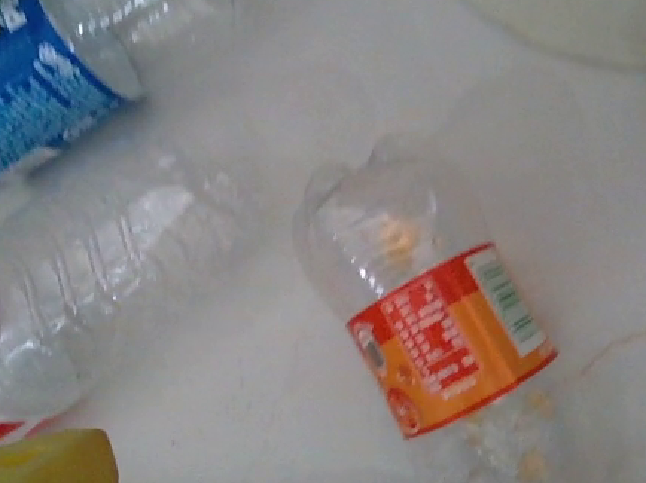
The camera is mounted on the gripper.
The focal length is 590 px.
Q: When swapping the blue-labelled bottle located at (11, 103) and the orange-labelled bottle located at (450, 342), which object travels toward the left of the frame: the blue-labelled bottle located at (11, 103) or the orange-labelled bottle located at (450, 342)?
A: the orange-labelled bottle
Q: If the arm carries something sideways from the orange-labelled bottle located at (450, 342) to the blue-labelled bottle located at (11, 103), which direction does it move across the picture, right or left?
A: left
